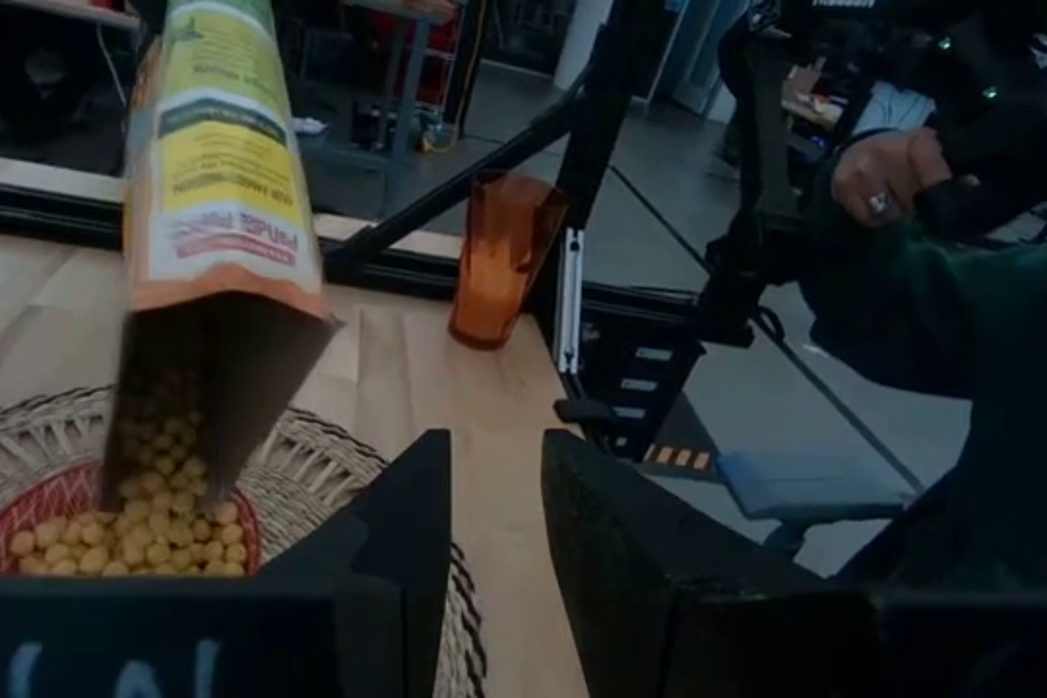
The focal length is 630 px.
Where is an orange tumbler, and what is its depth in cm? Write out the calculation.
Location: (516, 206)
Edge pixels: (471, 346), (527, 177)
Apparent span = √((527 - 471)² + (346 - 177)²) = 178 px
Real span ≈ 17.0 cm
Depth = focal length × real span / apparent span = 630 × 17.0 / 178 = 60.2 cm
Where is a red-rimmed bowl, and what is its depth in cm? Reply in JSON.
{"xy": [61, 495], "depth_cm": 29.6}
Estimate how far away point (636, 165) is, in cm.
471.7
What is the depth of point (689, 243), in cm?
350.6
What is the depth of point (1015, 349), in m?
0.52
